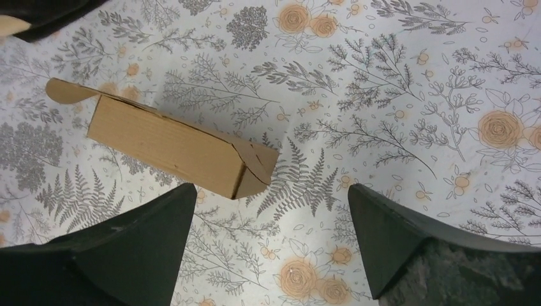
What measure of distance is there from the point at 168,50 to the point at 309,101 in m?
0.22

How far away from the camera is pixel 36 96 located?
0.43 metres

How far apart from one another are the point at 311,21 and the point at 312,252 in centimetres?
27.8

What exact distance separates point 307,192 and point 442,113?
6.64 inches

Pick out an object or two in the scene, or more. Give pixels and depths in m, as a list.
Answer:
- box (172, 150): 0.261 m

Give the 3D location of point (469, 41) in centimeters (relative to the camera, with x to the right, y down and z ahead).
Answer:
(21.3, -12.5, 29.6)

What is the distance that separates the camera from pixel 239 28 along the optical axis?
36.3 cm

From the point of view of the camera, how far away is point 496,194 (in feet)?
0.90

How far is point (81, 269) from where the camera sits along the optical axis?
0.206 ft

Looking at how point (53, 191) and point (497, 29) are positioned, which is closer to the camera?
point (497, 29)

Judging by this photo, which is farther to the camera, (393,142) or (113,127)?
(393,142)

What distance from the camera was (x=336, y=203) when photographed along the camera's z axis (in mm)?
310

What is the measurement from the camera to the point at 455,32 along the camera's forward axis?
30.0 centimetres

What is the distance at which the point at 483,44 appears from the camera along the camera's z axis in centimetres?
29.3

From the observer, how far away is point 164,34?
39.0cm

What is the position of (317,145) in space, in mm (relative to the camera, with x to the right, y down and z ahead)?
(52, -12, 322)

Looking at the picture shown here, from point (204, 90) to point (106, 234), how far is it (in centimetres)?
30.9

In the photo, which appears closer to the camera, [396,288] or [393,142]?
[396,288]
